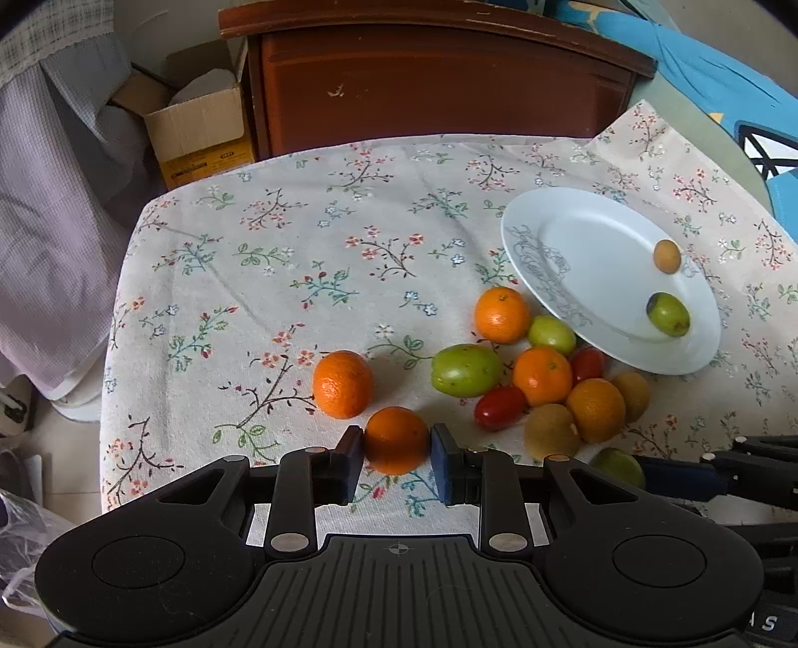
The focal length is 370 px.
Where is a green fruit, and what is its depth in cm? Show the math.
Location: (464, 370)
Edge pixels: (431, 370), (502, 370)
Span in pixels = 502 − 431 = 71 px
Actual span ≈ 3.6 cm
Distance = focal length × actual span / span in pixels = 370 × 3.6 / 71 = 18.8 cm
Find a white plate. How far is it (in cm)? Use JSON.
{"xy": [583, 250], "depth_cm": 26.8}
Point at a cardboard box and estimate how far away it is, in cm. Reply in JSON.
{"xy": [200, 138], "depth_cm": 35.4}
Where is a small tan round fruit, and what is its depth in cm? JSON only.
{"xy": [549, 430], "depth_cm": 15.9}
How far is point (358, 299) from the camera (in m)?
0.227
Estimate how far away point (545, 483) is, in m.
0.091
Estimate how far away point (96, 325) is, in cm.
37.4
